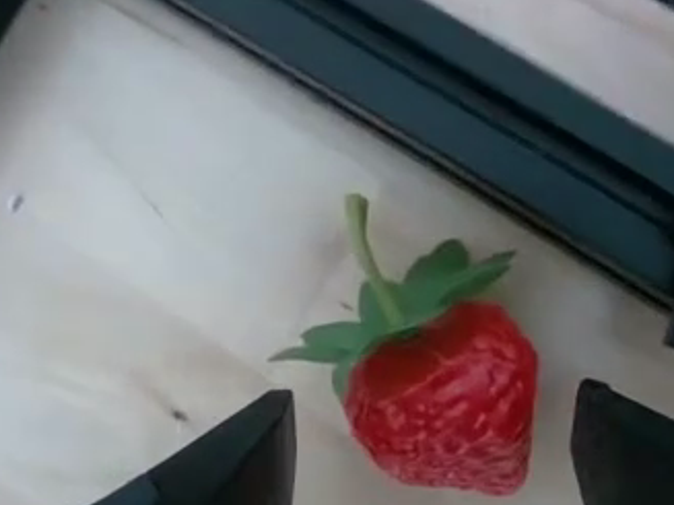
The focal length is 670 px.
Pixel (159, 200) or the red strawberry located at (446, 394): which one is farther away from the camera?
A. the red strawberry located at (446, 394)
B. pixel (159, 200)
B
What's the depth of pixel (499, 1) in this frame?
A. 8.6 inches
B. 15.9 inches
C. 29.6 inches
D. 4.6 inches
D
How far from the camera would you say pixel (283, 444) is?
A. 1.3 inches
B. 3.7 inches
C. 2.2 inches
B
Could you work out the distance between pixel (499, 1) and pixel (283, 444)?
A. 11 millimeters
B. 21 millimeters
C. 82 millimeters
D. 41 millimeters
C
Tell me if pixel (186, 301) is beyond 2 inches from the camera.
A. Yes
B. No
A
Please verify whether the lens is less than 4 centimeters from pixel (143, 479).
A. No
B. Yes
A
